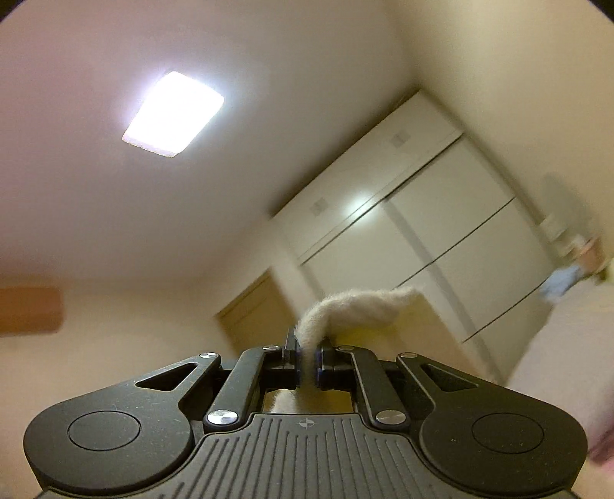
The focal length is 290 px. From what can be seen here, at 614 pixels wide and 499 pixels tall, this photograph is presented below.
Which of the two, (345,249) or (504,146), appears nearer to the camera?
(504,146)

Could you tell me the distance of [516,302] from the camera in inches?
63.22

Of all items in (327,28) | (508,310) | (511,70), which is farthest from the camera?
(508,310)

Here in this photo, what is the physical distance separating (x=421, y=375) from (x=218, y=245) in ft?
9.244

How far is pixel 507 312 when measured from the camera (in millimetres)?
1641

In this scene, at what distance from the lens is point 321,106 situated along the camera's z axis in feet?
6.277

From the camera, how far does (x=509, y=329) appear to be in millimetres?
1619

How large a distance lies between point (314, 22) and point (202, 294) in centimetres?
285.8

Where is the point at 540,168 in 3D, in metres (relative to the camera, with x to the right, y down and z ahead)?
(1.297, -0.553, 1.126)

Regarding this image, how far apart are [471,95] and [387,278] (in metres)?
1.417

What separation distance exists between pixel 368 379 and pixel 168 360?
2.733 metres

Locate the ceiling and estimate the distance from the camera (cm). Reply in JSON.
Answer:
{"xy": [96, 230], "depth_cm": 178.2}

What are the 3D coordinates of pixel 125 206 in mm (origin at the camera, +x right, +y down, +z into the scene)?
(-1341, -459, 1786)

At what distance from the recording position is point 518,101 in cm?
90.7

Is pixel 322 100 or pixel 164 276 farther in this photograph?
pixel 164 276

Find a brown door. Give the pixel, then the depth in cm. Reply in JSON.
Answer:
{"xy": [253, 307], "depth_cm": 274.7}

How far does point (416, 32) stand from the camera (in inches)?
46.50

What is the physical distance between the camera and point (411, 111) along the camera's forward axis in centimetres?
195.5

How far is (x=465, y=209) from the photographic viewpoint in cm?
180.0
